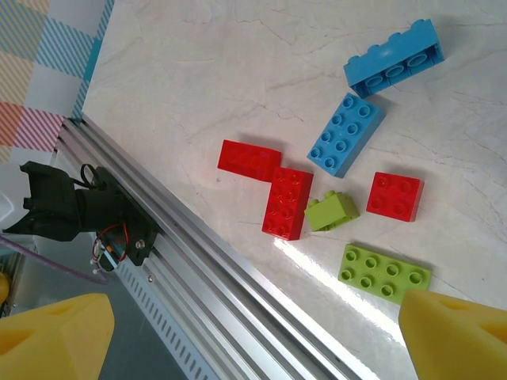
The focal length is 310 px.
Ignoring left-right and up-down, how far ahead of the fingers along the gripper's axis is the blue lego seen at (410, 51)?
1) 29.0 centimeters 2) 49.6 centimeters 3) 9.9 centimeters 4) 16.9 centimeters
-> 4) 16.9 centimeters
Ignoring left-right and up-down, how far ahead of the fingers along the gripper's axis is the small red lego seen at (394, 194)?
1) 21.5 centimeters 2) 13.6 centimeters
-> 2) 13.6 centimeters
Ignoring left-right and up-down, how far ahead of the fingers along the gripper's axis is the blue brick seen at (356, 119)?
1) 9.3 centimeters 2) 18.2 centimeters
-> 2) 18.2 centimeters
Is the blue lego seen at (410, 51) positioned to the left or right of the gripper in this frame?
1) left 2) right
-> 2) right
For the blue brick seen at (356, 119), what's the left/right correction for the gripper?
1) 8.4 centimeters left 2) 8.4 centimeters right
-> 2) 8.4 centimeters right
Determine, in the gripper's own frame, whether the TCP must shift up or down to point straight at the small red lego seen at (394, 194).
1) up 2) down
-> 2) down
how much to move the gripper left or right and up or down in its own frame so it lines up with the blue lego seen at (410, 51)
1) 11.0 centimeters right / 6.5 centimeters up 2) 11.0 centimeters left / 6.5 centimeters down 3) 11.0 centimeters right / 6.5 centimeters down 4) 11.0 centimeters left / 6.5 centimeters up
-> 1) 11.0 centimeters right / 6.5 centimeters up
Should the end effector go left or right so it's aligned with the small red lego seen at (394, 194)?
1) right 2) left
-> 1) right
